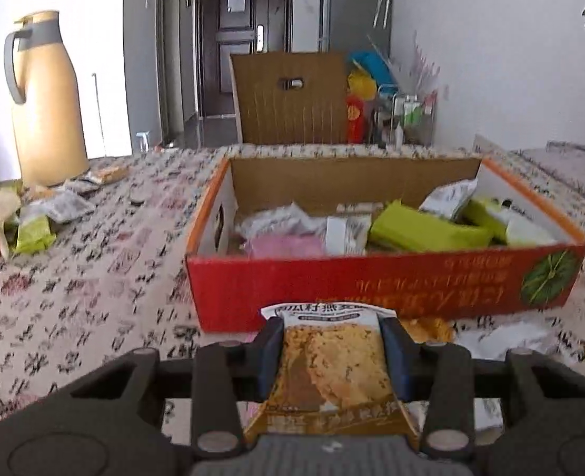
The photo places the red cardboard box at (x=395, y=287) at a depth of 27.3 cm.
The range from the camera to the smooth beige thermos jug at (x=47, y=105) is 54.5 cm.
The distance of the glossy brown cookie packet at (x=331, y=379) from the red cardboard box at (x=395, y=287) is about 16.4 cm.
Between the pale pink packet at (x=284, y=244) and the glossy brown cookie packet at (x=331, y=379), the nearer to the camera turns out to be the glossy brown cookie packet.
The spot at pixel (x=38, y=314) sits 30.7 cm from the camera.
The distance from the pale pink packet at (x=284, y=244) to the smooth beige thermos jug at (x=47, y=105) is 51.2 cm.
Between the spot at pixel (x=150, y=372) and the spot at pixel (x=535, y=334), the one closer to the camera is the spot at pixel (x=150, y=372).
